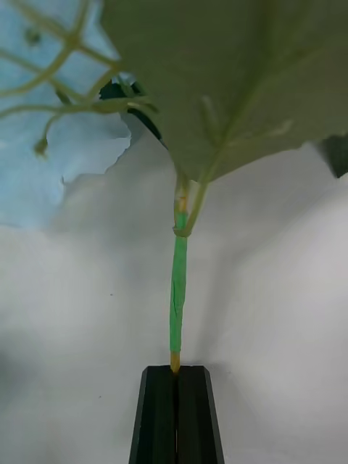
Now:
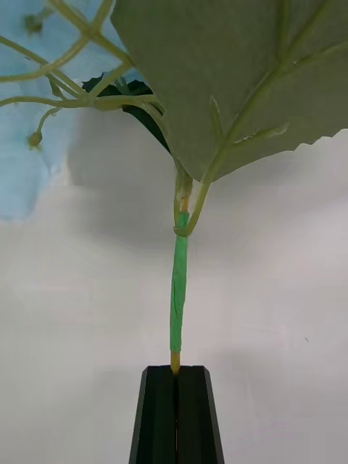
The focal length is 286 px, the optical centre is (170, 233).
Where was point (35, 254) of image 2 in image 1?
out of view
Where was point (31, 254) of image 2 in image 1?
out of view
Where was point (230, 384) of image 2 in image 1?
out of view
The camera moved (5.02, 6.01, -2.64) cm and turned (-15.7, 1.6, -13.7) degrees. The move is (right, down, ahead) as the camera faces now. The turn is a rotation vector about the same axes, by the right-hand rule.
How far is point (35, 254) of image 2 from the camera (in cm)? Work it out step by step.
Same point in image 1: out of view, so can't triangulate
Depth by eye ≈ 16.5 cm
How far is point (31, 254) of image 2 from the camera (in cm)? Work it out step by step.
Same point in image 1: out of view, so can't triangulate
Depth by eye ≈ 16.5 cm
